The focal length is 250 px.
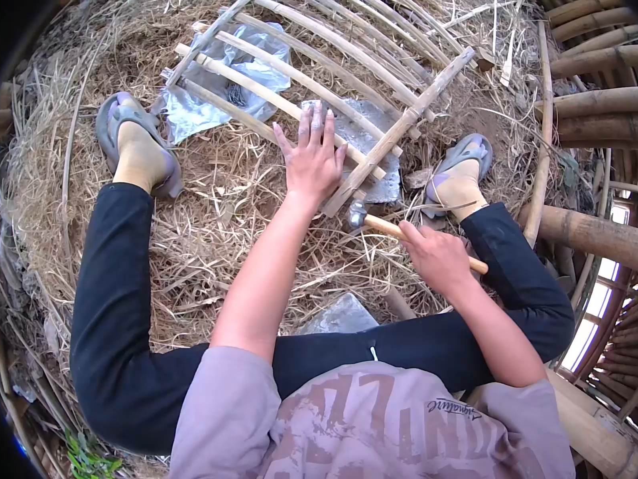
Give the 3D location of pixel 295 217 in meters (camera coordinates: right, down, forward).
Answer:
(-0.035, -0.032, 0.362)

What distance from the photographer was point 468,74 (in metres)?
0.494

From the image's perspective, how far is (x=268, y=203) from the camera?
512mm

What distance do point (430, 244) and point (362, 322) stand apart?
27.0 cm

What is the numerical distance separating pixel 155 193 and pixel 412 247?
0.500 m

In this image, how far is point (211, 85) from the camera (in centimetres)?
41.0

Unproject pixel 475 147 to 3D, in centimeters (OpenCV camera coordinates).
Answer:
(38.5, -23.6, 48.8)

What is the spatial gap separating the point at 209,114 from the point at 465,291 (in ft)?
1.819

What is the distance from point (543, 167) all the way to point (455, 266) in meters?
0.490

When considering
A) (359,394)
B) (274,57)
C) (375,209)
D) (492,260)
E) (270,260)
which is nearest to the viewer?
(359,394)

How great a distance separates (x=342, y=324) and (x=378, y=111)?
45.1 cm

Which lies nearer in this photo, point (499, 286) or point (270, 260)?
point (270, 260)

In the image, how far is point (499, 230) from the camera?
0.399m

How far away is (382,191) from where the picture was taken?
1.576ft

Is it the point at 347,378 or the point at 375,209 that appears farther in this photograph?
the point at 375,209

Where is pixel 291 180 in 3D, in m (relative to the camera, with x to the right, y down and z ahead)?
(-0.047, -0.100, 0.413)

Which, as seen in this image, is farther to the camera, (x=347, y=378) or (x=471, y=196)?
(x=471, y=196)

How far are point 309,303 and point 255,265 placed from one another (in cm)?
31.3

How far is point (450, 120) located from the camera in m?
0.486

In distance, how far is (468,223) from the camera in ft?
1.510

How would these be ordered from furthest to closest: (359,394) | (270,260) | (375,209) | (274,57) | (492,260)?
(375,209) → (492,260) → (274,57) → (270,260) → (359,394)

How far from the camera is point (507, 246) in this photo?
0.385 meters

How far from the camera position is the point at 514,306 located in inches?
15.04
